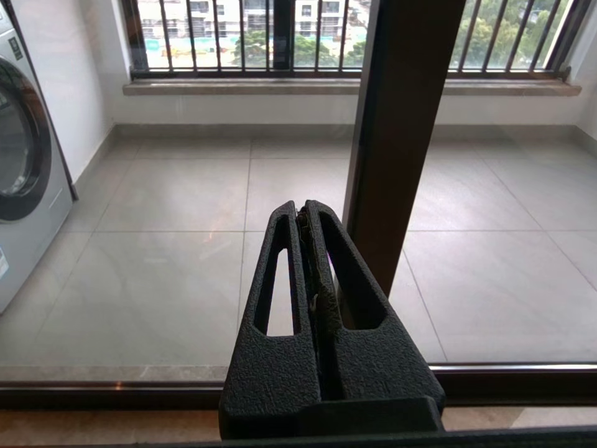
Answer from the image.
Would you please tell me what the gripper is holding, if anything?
Nothing, it appears to be empty.
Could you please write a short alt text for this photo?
A black gripper points towards a glass door, with a tiled balcony area and a barred window beyond it.
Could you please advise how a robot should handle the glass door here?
Please slide or push it gently by its frame, taking care not to knock the gripper against the glass.
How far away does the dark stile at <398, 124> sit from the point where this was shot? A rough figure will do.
~55 cm
